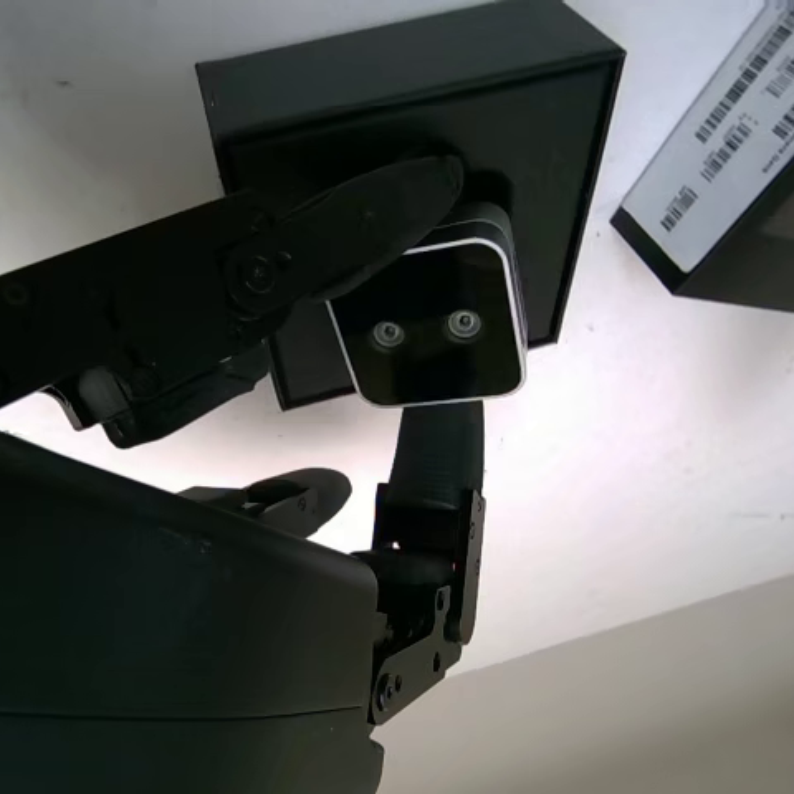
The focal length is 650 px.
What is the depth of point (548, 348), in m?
0.27
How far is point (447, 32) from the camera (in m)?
0.15
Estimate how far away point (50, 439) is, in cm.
23.9
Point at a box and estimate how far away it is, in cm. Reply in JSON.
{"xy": [503, 83], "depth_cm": 13.2}
